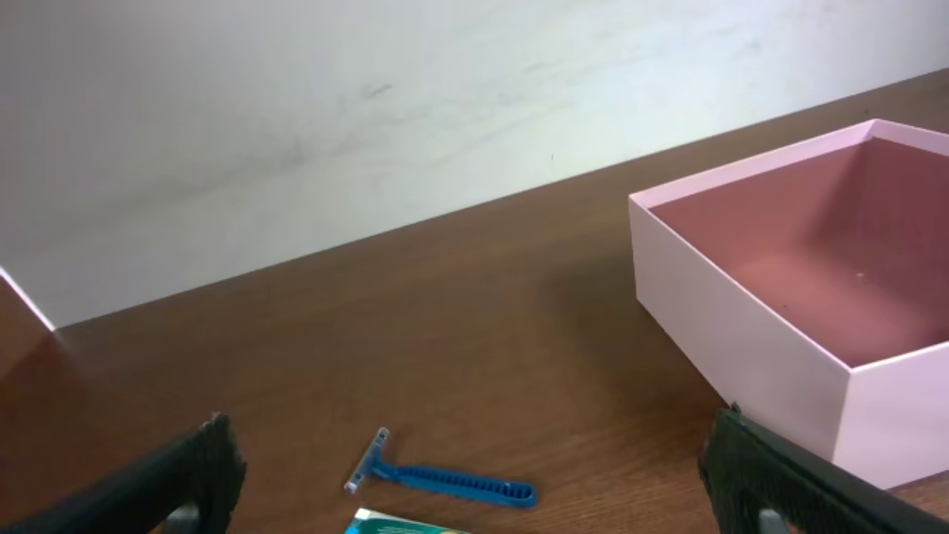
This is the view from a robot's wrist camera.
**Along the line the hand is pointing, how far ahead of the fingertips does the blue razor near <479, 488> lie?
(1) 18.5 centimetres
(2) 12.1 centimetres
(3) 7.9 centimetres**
2

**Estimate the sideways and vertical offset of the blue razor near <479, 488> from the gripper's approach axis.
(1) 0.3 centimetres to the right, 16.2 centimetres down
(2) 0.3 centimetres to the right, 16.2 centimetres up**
1

